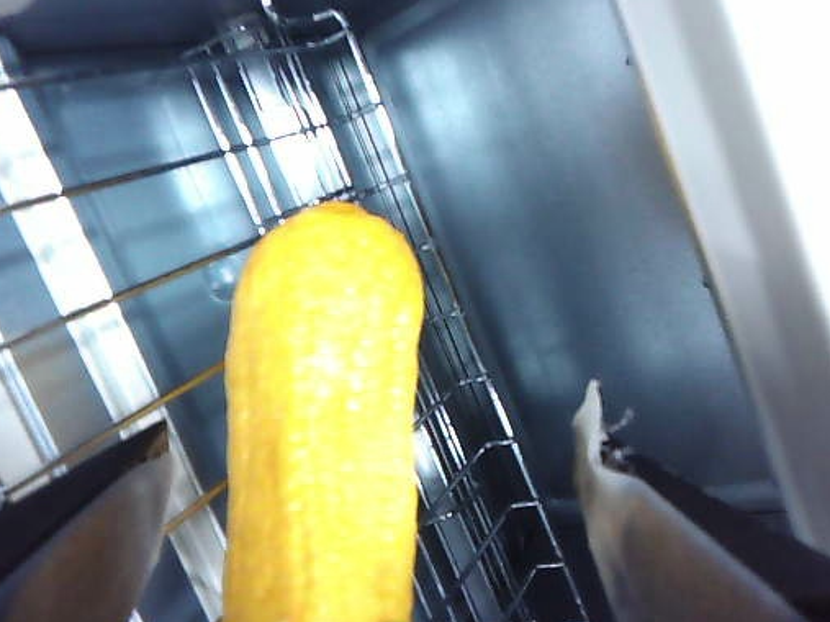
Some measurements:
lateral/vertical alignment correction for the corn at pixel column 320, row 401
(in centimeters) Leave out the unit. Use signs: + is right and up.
-1.2, +0.1
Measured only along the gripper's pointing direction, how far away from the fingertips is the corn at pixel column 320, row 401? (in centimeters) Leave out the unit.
1.3
